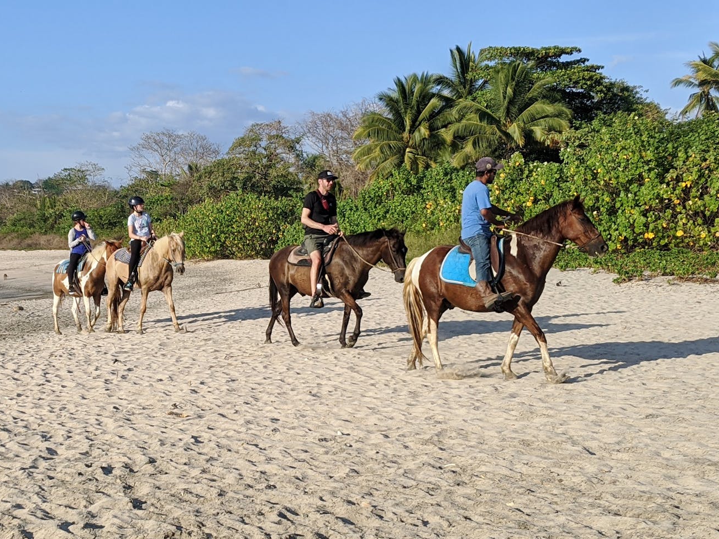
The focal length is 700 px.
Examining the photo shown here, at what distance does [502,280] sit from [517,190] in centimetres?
1390

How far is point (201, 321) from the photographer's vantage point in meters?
14.7

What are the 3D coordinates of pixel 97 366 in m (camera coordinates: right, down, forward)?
(-3.65, 1.36, 9.87)

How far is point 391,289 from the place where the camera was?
19.0 m

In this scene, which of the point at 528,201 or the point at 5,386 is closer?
the point at 5,386

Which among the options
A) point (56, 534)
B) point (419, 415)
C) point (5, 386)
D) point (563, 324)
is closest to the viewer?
point (56, 534)

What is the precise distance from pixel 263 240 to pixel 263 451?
26413 mm

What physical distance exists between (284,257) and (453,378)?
13.4 feet

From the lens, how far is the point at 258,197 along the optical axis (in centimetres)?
3351

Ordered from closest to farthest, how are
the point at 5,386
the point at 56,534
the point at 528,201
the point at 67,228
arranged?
the point at 56,534
the point at 5,386
the point at 528,201
the point at 67,228

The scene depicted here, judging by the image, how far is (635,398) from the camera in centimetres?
733

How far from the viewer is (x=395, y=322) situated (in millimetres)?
13468

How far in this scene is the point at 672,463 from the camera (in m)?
5.33

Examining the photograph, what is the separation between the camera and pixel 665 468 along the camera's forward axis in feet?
17.2

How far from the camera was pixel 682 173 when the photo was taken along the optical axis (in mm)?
18518

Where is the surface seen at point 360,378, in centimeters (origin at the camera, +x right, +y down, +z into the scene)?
(1, 135, 878)

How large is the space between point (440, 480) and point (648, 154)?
1600cm

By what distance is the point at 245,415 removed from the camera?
7.15m

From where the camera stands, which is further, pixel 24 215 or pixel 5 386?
pixel 24 215

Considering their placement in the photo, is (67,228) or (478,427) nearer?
(478,427)

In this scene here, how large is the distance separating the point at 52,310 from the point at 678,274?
51.3ft

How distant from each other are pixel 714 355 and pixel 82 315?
13517mm

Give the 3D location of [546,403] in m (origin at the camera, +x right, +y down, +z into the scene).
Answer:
(1.92, 1.38, 7.20)
